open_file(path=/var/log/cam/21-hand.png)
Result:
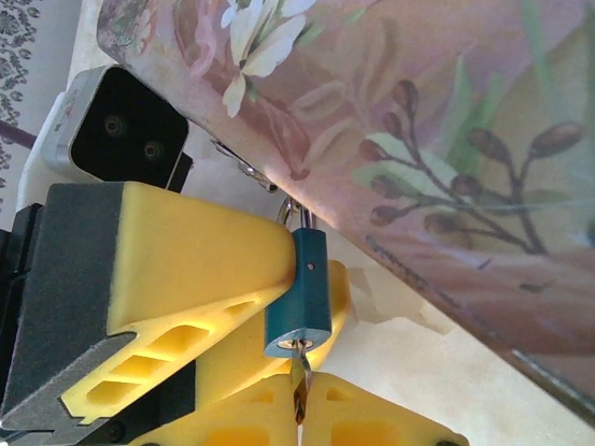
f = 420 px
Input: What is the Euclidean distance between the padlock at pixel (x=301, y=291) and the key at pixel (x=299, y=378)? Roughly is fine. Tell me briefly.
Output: 2 cm or so.
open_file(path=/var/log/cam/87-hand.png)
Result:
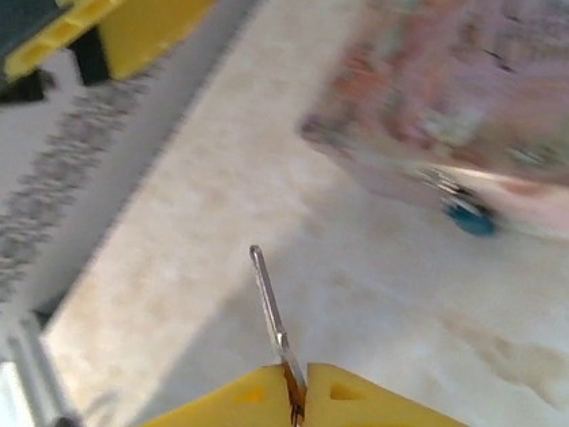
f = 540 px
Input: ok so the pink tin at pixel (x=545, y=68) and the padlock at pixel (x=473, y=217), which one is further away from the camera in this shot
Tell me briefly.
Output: Looks like the padlock.
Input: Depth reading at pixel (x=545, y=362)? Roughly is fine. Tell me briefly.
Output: 29 cm or so.
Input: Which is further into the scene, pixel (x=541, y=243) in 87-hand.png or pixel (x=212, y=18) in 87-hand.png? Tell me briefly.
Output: Pixel (x=212, y=18) in 87-hand.png is farther.
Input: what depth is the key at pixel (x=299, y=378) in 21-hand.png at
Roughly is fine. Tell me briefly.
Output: Approximately 9 cm.
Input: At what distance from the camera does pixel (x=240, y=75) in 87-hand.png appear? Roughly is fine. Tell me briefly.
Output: Around 64 cm.
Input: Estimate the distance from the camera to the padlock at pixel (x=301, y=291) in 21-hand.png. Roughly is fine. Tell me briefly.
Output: Its depth is about 9 cm.
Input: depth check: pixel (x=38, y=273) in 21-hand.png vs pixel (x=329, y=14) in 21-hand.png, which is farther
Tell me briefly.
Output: Pixel (x=38, y=273) in 21-hand.png sits farther back.
